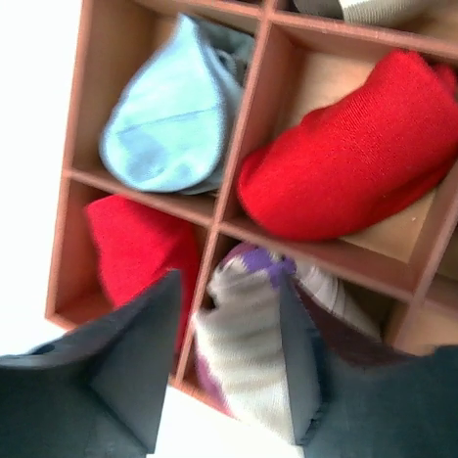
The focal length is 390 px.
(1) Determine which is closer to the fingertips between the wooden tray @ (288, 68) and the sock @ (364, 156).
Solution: the sock
